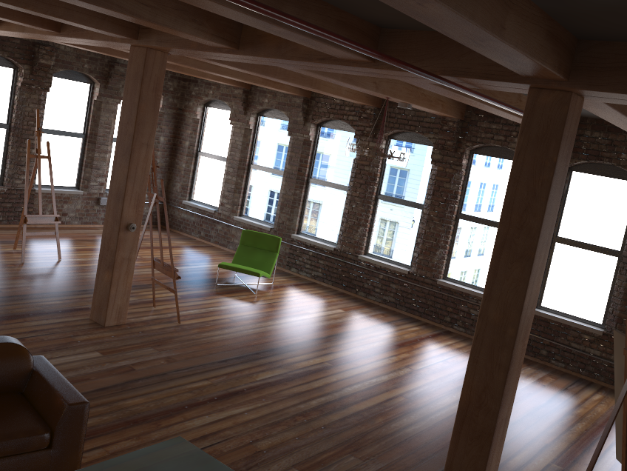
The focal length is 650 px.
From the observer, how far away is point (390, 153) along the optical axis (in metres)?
7.86

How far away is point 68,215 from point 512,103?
329 inches

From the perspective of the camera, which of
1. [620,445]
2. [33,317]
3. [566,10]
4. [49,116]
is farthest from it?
[49,116]

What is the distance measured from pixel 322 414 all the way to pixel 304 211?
6073mm

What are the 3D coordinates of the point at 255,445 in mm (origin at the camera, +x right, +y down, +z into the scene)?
(-464, 1671, 5285)

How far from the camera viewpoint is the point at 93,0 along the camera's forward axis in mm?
4615

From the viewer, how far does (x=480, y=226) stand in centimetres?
984

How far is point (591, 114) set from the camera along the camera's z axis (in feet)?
27.1

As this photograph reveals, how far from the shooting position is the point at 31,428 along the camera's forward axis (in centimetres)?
407

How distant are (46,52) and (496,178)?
24.8 ft

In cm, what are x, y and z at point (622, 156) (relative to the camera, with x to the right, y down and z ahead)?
(397, -102, 847)

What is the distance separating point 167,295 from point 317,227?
11.6ft

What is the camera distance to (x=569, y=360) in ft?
29.3

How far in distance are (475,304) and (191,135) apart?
22.4ft

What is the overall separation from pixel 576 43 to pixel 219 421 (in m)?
3.97

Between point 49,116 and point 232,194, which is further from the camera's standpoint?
point 232,194

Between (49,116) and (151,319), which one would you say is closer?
(151,319)

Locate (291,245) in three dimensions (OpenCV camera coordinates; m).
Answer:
(-0.39, 0.18, 11.78)

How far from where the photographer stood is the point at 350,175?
11.2m

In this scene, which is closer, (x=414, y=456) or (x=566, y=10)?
(x=566, y=10)

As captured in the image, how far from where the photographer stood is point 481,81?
4611mm

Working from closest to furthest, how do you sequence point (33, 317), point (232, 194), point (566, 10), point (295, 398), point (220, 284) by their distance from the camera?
point (566, 10), point (295, 398), point (33, 317), point (220, 284), point (232, 194)

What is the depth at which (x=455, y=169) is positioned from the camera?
9904 mm
